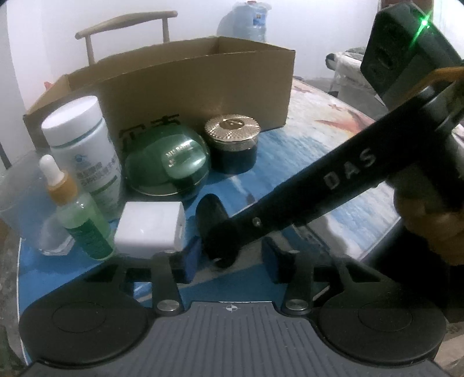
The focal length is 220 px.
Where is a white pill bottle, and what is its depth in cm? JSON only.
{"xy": [84, 150], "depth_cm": 13.3}
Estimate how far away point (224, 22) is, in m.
1.401
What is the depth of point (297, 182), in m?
0.097
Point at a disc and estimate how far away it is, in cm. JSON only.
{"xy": [210, 216], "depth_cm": 15.5}
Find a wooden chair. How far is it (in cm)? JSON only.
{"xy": [124, 23], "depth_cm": 66.3}
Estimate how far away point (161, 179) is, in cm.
16.6
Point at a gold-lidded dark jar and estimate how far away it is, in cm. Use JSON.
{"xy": [233, 142], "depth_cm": 20.6}
